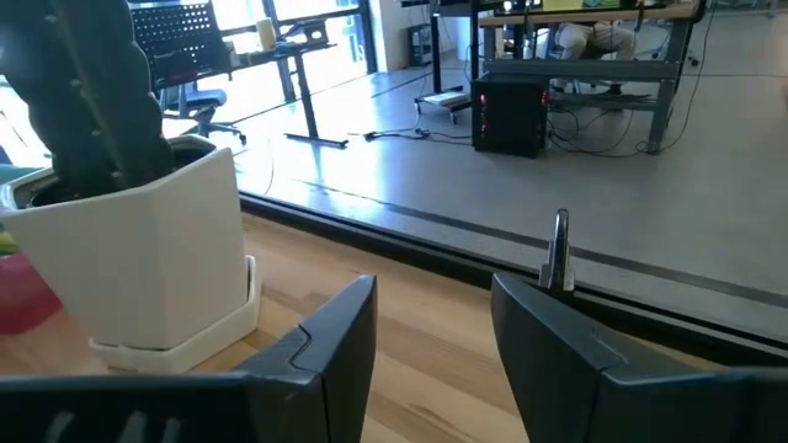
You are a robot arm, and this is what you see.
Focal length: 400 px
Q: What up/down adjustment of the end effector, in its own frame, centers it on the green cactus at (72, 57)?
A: Up: 6.5 cm
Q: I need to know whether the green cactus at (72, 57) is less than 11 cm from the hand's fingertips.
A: No
